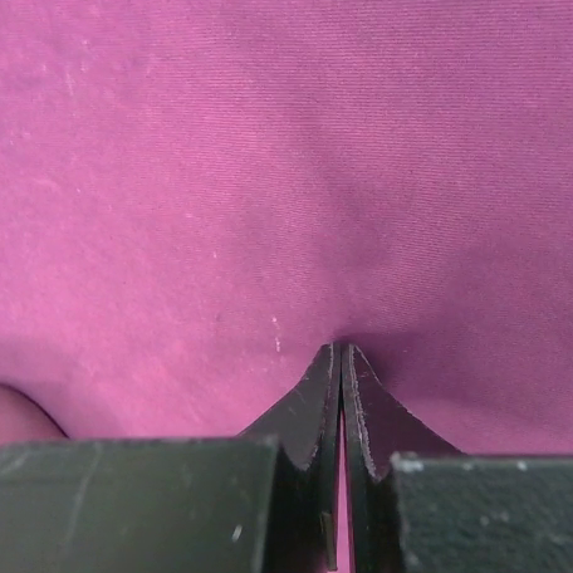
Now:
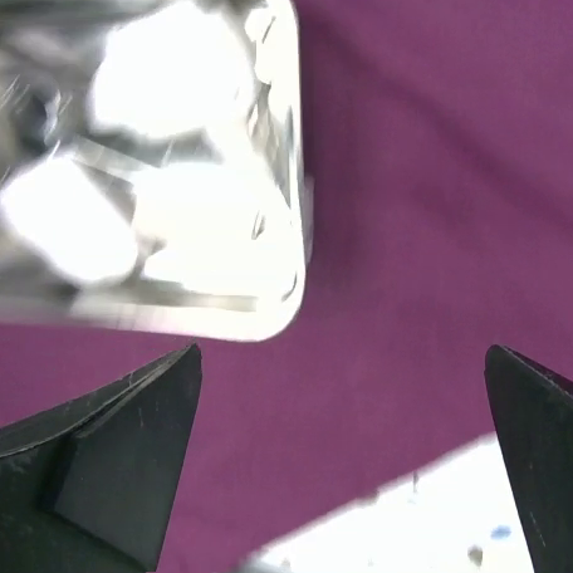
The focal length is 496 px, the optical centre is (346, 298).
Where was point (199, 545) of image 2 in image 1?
out of view
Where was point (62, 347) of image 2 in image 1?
out of view
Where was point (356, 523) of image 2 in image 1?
out of view
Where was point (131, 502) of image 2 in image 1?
on the gripper
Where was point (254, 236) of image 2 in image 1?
out of view
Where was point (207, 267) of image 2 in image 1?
out of view
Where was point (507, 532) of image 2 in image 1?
out of view
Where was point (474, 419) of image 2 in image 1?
out of view
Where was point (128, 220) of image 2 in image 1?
out of view
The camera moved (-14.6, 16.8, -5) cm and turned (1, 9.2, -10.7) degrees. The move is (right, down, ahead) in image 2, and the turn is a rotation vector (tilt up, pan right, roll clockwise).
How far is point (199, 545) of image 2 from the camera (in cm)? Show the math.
Same point in image 1: out of view, so can't triangulate
Estimated depth ≈ 36.4 cm
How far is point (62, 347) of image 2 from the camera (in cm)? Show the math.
Same point in image 1: out of view, so can't triangulate
Estimated depth ≈ 32.5 cm
